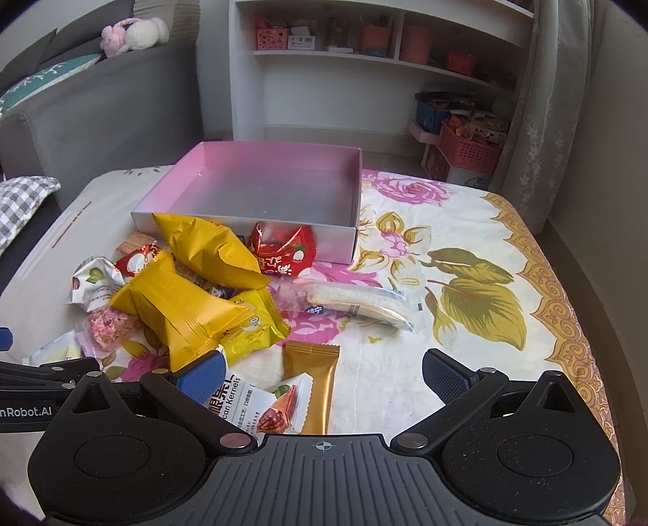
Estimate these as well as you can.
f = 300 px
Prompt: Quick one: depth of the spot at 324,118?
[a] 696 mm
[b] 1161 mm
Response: b

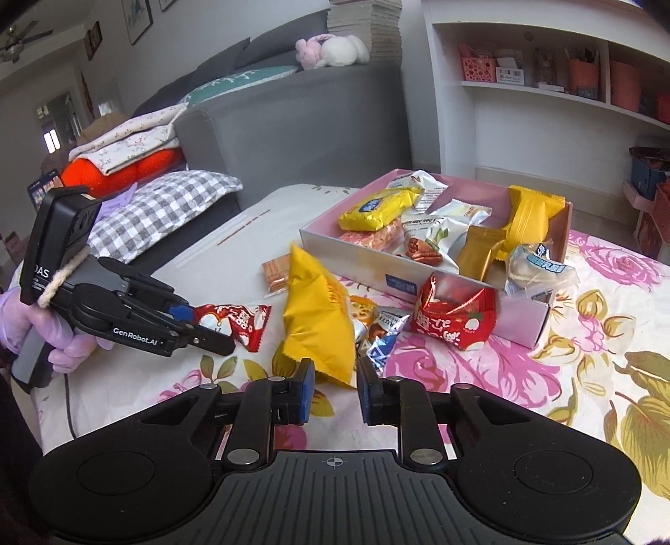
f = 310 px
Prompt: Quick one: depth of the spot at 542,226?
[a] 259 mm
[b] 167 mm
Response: a

